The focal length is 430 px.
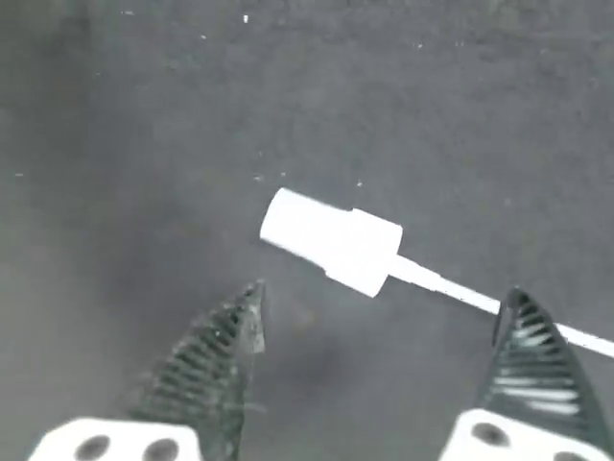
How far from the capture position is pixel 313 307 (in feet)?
0.56

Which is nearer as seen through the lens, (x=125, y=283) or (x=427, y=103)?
(x=427, y=103)

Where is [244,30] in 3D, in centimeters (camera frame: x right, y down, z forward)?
(-1.6, -5.6, 12.6)

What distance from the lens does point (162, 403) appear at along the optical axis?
0.281ft

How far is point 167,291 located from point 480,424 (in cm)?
12.4

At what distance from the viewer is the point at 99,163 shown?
146 millimetres

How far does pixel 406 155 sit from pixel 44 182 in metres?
0.12

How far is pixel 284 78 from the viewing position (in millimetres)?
132

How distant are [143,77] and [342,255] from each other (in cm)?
8.8

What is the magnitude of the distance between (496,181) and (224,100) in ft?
0.30

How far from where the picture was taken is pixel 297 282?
0.16m

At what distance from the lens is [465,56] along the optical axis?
126 mm

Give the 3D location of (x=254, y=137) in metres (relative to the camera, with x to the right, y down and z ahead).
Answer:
(-0.015, -0.028, 0.140)

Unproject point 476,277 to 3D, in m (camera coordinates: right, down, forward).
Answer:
(0.064, 0.019, 0.160)

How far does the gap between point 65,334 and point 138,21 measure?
0.13 meters

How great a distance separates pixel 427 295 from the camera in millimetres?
165

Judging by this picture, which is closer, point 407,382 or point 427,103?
point 427,103

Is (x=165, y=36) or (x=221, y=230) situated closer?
(x=165, y=36)

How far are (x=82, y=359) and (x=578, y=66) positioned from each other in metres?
0.21

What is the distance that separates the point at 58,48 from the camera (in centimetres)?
13.1

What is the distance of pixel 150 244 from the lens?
0.16m
